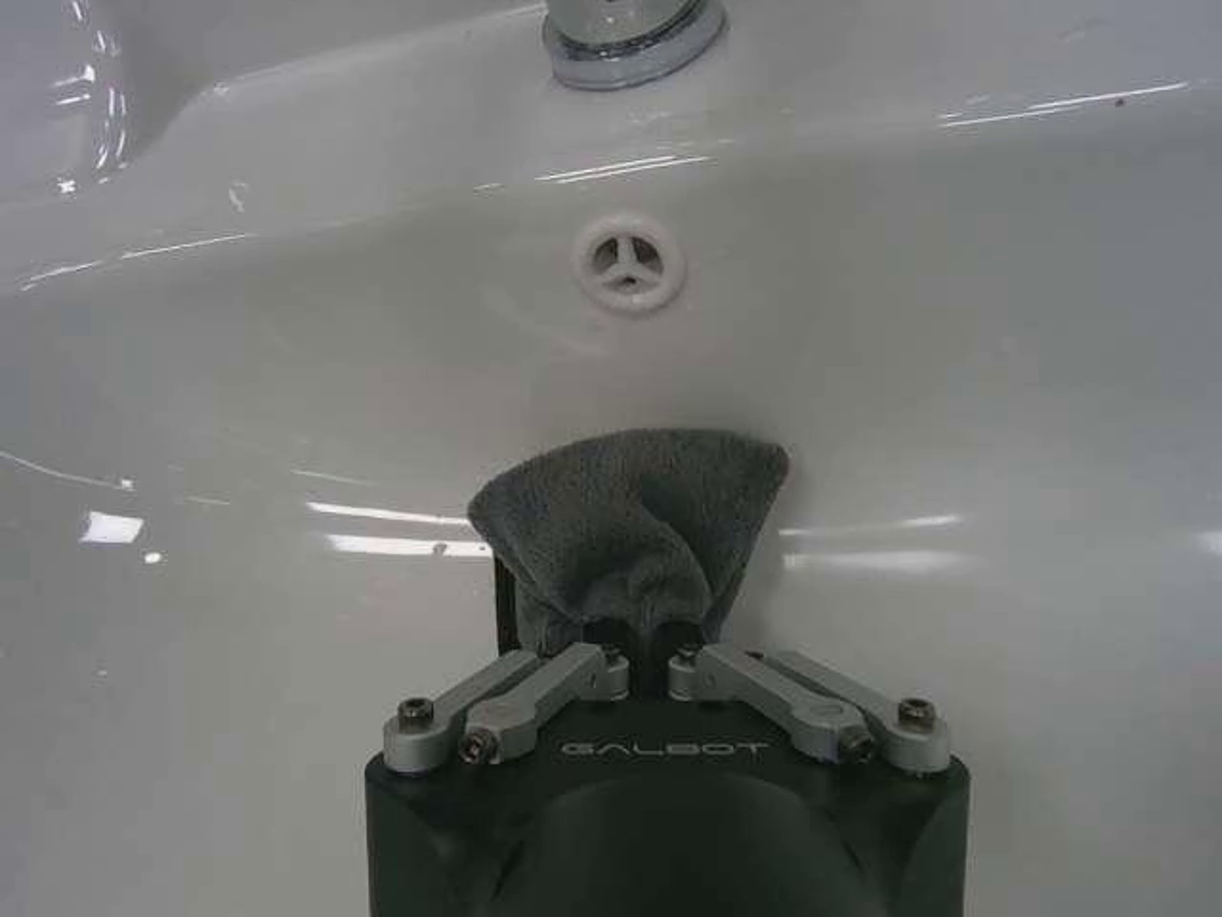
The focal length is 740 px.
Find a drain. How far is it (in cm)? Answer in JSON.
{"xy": [625, 258], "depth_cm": 17.1}
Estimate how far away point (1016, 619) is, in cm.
19.4
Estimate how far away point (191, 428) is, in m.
0.229
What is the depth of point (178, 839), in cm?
24.4
